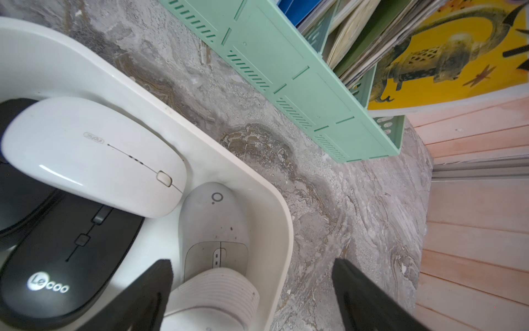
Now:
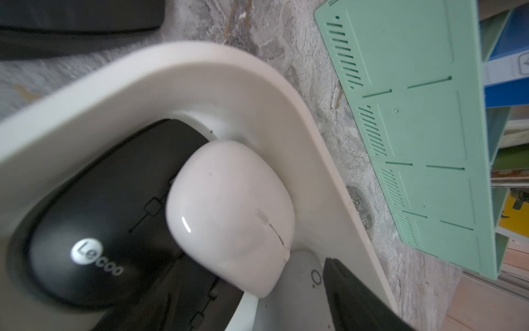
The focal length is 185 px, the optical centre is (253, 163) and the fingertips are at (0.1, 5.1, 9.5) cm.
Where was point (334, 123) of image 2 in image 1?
[211, 75]
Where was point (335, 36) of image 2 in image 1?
[174, 4]
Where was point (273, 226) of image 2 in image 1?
[114, 146]
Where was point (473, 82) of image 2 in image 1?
out of view
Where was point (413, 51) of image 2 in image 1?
out of view
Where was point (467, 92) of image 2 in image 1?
[261, 3]
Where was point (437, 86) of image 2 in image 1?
[246, 8]
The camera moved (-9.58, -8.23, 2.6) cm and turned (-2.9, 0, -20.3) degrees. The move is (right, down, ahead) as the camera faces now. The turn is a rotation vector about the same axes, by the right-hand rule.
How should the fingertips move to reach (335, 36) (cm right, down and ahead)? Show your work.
In image 1: (174, 4)
Lens distortion: small
With the camera's turn undone = (174, 4) rotated by (2.9, 0, 20.3) degrees = (235, -32)
Disparity in x = 235 - 335 = -100 px
Pixels from centre = 235 - 253 = -18 px
Depth = (focal length * move right - pixels from centre * move ahead) / disparity = (185 * (-9.58) - (-18) * 2.6) / (-100) = (-1772.3 - (-46.8)) / (-100) = -1725.5 / (-100) = 17.3 cm
Right of the camera ≈ 7.6 cm
Down from the camera ≈ -11.1 cm
From the fingertips = (right, down, depth) - fingertips = (7.6, -11.1, 17.3) - (0.1, 5.1, 9.5) = (7.5, -16.2, 7.8) cm
Would closing now pinch that exact spot? no
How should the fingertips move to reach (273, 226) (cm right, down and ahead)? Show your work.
In image 1: (114, 146)
Lens distortion: small
With the camera's turn undone = (114, 146) rotated by (2.9, 0, 20.3) degrees = (129, 89)
Disparity in x = 129 - 273 = -144 px
Pixels from centre = 129 - 253 = -124 px
Depth = (focal length * move right - pixels from centre * move ahead) / disparity = (185 * (-9.58) - (-124) * 2.6) / (-144) = (-1772.3 - (-322.4)) / (-144) = -1449.9 / (-144) = 10.1 cm
Right of the camera ≈ 1.1 cm
Down from the camera ≈ 3.2 cm
From the fingertips = (right, down, depth) - fingertips = (1.1, 3.2, 10.1) - (0.1, 5.1, 9.5) = (1.0, -1.9, 0.6) cm
Would closing now pinch that exact spot? maybe
